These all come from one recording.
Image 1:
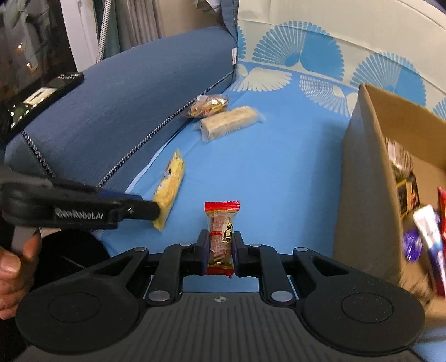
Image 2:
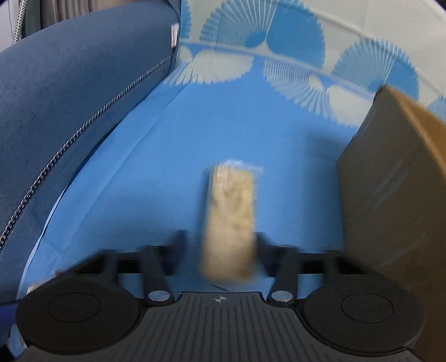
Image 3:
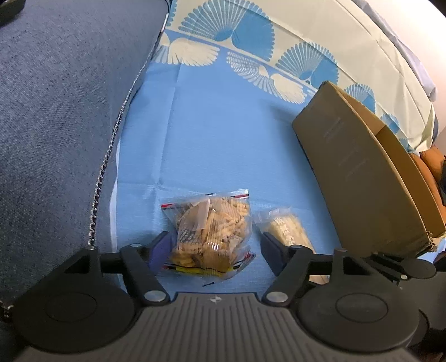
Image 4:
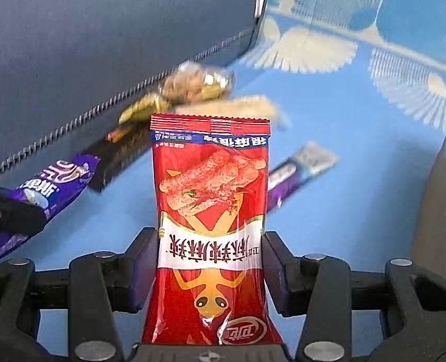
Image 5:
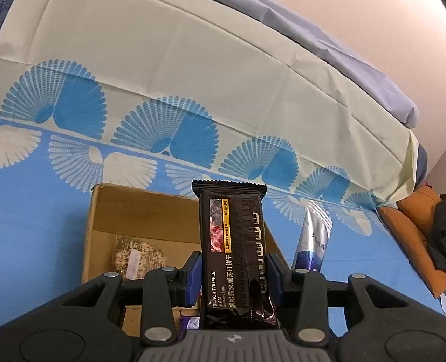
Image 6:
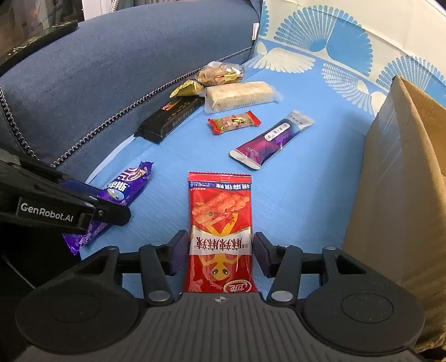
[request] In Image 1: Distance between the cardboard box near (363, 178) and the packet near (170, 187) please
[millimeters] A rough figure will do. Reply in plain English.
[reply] Just about 230 mm.
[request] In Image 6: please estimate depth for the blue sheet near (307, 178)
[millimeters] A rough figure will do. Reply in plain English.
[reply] The camera is 231 mm from the blue sheet near (307, 178).
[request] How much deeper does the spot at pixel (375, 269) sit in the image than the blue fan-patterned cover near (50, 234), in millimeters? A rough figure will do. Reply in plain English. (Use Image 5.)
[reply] 349 mm farther.
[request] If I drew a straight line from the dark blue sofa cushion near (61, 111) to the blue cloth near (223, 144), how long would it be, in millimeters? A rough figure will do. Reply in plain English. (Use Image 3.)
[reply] Best guess: 232 mm.
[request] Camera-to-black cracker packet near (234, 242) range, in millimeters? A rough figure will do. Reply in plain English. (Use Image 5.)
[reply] The black cracker packet near (234, 242) sits about 153 mm away.
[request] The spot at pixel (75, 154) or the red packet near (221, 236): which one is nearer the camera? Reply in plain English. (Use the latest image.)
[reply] That would be the red packet near (221, 236).
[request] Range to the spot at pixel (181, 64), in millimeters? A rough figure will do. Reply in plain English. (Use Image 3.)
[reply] It's 404 mm away.
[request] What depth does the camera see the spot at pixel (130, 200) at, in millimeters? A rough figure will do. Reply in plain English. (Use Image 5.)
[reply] Looks like 366 mm.
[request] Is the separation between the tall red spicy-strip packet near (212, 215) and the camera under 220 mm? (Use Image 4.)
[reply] Yes.
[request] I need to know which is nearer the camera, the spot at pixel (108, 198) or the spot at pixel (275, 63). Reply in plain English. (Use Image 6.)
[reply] The spot at pixel (108, 198) is the nearer one.
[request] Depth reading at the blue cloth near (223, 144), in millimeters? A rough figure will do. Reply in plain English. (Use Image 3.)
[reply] I'd say 287 mm.
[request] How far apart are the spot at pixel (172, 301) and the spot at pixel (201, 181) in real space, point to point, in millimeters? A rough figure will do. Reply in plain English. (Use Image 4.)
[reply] Around 51 mm, point to point.
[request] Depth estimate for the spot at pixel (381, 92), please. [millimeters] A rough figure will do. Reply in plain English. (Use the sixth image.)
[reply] It's about 383 mm away.
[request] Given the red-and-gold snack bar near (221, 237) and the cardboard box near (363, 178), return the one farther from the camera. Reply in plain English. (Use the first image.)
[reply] The cardboard box, I'd say.
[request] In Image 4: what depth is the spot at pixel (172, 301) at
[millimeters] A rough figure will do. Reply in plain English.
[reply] Its depth is about 134 mm.
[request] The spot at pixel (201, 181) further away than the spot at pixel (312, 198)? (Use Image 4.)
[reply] No.
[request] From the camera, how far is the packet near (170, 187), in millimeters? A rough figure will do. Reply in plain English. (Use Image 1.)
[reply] 265 mm, roughly.
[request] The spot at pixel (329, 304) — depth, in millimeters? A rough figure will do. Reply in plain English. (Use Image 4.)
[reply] The spot at pixel (329, 304) sits about 76 mm away.
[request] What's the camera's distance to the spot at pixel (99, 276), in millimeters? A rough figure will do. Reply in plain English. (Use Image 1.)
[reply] Somewhere near 62 mm.
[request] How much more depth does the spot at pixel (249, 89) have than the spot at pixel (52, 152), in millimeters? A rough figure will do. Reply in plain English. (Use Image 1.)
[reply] The spot at pixel (249, 89) is 331 mm farther back.
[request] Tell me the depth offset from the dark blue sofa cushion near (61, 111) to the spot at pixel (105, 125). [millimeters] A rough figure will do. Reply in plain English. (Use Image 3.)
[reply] That's about 72 mm.
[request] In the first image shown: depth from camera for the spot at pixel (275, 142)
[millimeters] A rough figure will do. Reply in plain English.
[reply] Close to 357 mm.
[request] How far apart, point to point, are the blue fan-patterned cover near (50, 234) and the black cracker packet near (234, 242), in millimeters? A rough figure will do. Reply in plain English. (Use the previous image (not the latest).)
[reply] Approximately 368 mm.
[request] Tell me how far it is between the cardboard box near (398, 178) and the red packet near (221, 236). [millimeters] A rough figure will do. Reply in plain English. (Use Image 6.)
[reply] Around 159 mm.
